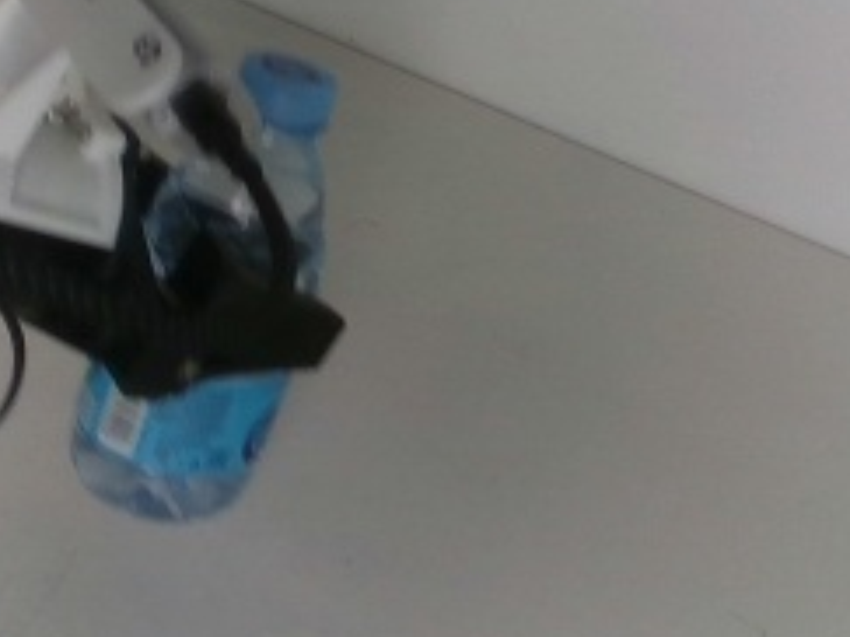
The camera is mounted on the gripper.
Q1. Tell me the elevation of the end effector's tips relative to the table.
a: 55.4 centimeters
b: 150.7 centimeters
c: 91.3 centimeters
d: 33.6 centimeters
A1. d: 33.6 centimeters

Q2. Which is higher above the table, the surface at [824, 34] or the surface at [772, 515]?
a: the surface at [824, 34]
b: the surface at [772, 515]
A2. a: the surface at [824, 34]

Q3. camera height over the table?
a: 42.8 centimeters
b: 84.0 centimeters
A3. a: 42.8 centimeters

